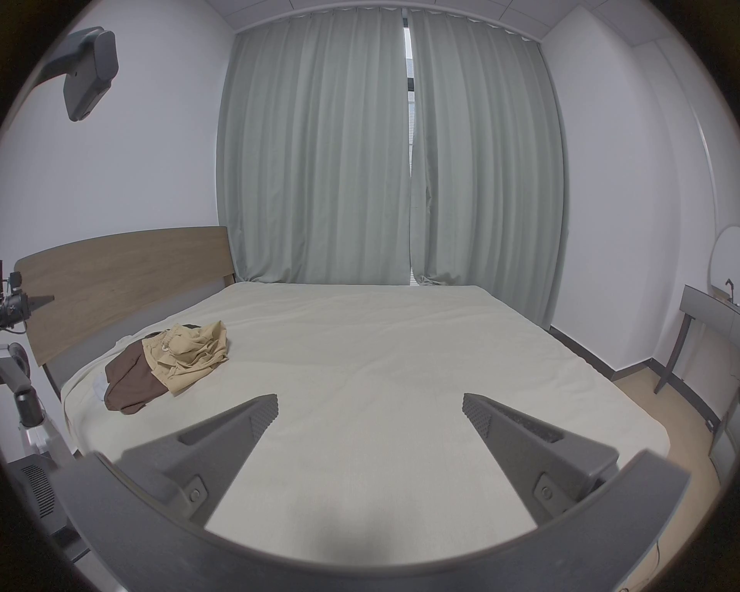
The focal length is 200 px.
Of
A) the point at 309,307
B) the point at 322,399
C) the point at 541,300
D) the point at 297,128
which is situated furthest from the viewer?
the point at 541,300

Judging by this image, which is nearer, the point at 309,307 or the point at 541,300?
the point at 309,307

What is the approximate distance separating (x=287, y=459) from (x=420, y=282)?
1.357m

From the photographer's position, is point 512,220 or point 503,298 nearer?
point 512,220

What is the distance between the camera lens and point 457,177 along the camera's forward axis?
1173 mm

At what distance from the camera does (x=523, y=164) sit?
108.2cm

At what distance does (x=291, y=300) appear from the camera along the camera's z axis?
1106 mm

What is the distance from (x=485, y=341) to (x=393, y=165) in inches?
48.15

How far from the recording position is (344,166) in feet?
3.985

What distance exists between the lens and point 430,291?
130.0cm

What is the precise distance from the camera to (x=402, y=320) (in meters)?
0.860

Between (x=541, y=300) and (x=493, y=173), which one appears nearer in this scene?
(x=493, y=173)

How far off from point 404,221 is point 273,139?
1168 mm

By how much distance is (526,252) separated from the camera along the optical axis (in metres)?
1.279

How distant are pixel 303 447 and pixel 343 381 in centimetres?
20.2

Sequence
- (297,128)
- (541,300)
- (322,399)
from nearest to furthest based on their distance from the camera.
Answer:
1. (322,399)
2. (297,128)
3. (541,300)

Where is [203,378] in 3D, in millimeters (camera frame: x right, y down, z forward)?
(-485, 239, 452)

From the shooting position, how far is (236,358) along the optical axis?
1.837 ft

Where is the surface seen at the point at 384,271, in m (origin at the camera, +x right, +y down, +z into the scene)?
(0.108, -0.189, 1.473)

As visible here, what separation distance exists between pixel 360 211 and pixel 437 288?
2.510 feet

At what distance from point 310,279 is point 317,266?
4.46 inches

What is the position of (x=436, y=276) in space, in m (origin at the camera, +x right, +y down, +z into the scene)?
(0.491, -0.148, 1.428)

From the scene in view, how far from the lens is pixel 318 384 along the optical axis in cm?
48.1
